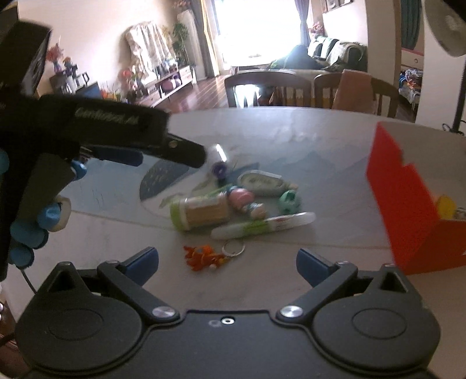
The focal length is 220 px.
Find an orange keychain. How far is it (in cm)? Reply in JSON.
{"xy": [204, 258], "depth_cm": 26.3}
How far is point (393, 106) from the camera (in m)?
0.715
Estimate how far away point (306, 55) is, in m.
1.663
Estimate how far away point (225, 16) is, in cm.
290.4
